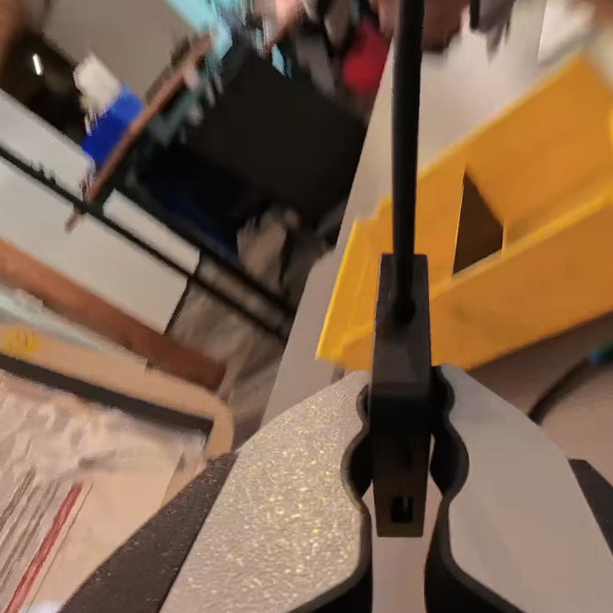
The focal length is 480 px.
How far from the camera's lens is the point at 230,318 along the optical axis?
412.6 cm

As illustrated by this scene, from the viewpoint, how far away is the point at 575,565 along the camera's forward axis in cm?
6.0

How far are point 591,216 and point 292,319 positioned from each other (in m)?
2.711

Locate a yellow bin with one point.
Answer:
(536, 229)

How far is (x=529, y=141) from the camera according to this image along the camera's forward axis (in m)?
0.476

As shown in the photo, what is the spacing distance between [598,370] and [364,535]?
32.4 cm

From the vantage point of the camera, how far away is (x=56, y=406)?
42.9cm

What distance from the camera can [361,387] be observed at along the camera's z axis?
113 millimetres

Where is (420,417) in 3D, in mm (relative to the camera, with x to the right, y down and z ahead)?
(24, 24, 97)

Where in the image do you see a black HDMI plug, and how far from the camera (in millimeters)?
(400,391), 97 millimeters

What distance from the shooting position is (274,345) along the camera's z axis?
298.0cm

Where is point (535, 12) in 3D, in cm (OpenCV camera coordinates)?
(43.1, -52.4, 94.8)

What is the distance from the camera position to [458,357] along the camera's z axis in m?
0.430

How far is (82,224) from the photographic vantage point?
5.667 meters
